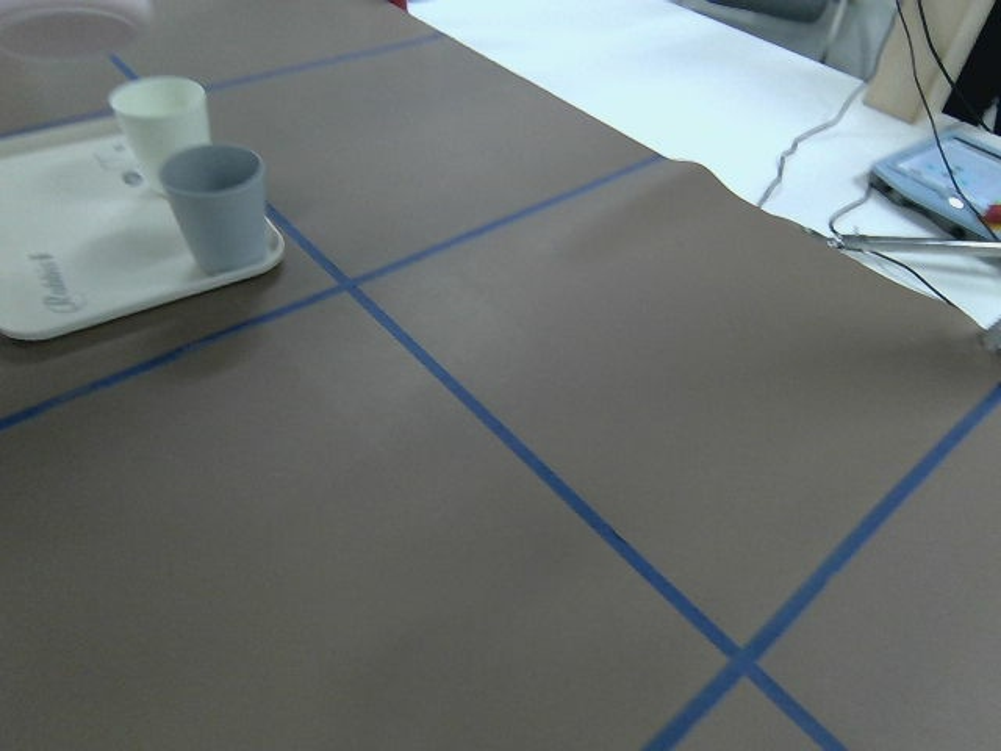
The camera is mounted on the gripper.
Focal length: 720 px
<question>What's the minimum gripper opening that fits around the pale grey-blue IKEA cup? Roughly is fine. Tell me briefly.</question>
<answer>The pale grey-blue IKEA cup: about 7 cm.</answer>
<question>For this image, determine the depth of the pale grey-blue IKEA cup. Roughly is fine. Tell me briefly.</question>
<answer>It's 58 cm away.</answer>
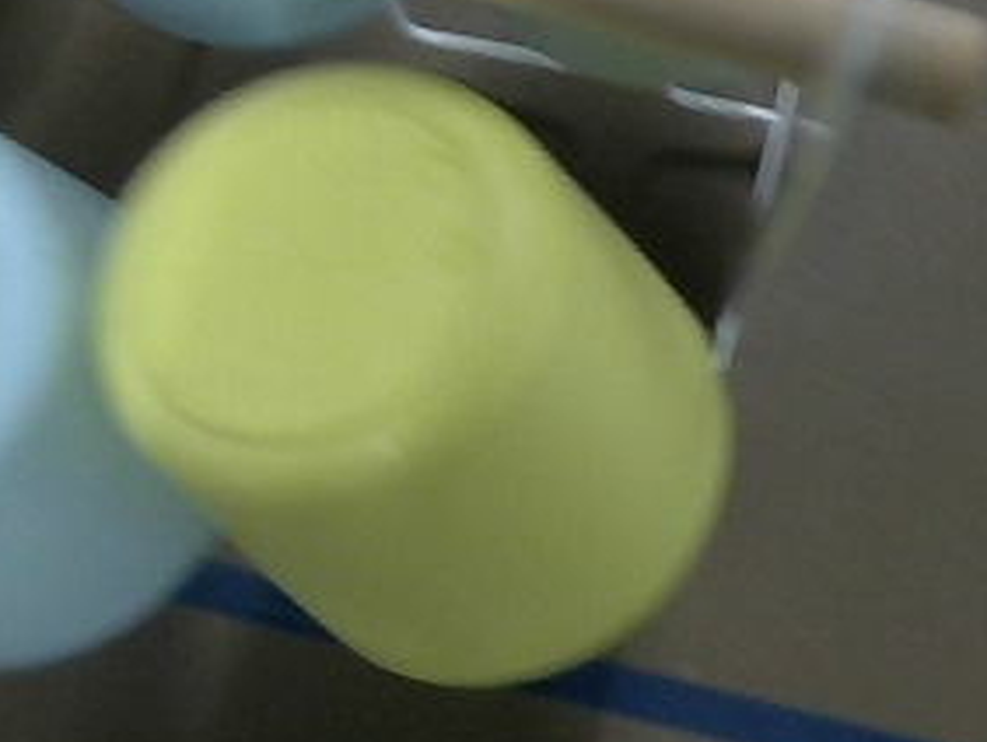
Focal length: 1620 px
<question>What's the minimum gripper opening that fits around the yellow cup? Roughly is fine. Tell me briefly.</question>
<answer>The yellow cup: about 6 cm.</answer>
<question>For this image, determine the depth of the yellow cup. Roughly is fine. Tell me briefly.</question>
<answer>It's 19 cm away.</answer>
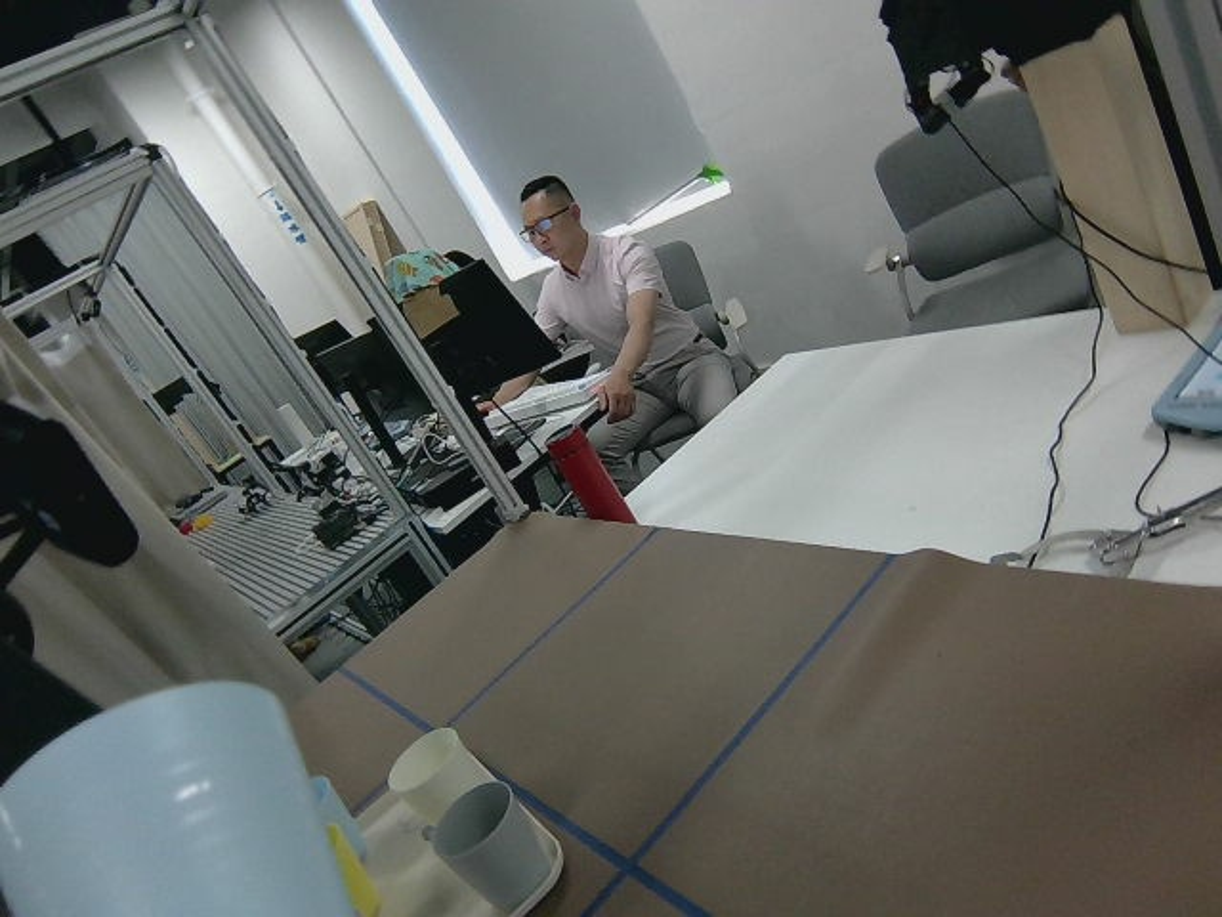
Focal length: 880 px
<question>For this image, determine the depth of the cup at column 485, row 839. Roughly is fine. Tell me briefly.</question>
<answer>It's 69 cm away.</answer>
